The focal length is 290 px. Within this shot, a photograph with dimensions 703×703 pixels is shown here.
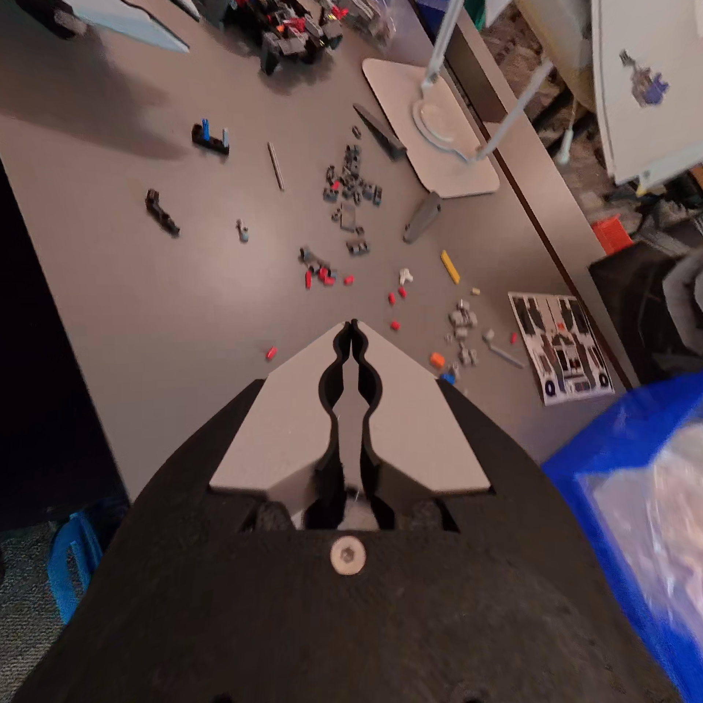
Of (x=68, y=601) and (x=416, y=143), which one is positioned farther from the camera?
(x=68, y=601)

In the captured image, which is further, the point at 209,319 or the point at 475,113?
the point at 475,113

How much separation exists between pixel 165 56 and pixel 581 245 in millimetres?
634

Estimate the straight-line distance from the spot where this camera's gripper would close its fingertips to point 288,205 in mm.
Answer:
201

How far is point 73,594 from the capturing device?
469mm

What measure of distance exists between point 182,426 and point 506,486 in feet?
0.677

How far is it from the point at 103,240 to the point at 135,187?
55 mm

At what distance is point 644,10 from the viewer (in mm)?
233

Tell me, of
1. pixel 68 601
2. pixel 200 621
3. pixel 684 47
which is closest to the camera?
pixel 200 621

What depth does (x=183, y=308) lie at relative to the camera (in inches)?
8.91

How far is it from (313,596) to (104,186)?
0.308 meters

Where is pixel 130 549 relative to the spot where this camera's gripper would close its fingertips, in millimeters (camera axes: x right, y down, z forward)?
(-41, 51, -99)

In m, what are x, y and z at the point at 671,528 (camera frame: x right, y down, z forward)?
(0.291, 0.161, 0.268)

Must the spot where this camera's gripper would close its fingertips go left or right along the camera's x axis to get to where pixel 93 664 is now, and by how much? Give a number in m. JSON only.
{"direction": "left", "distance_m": 0.034}

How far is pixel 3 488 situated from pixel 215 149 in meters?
0.387

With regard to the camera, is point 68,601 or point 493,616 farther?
point 68,601

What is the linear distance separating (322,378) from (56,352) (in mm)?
327

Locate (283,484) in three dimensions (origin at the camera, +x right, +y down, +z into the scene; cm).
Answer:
(-1.5, 2.9, 6.4)

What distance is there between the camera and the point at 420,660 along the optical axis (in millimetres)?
39

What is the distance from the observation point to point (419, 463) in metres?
0.069

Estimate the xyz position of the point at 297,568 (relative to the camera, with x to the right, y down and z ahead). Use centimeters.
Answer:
(-0.9, 3.5, 4.8)

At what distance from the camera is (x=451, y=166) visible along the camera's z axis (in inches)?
16.46

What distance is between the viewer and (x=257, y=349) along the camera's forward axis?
0.240m

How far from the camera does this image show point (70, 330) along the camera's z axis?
19.4 centimetres

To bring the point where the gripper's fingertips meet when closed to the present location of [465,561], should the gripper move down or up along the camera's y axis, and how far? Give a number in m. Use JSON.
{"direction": "down", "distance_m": 0.050}

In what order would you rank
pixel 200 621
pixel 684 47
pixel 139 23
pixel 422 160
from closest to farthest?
pixel 200 621
pixel 139 23
pixel 684 47
pixel 422 160

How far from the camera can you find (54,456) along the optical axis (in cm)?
30.8
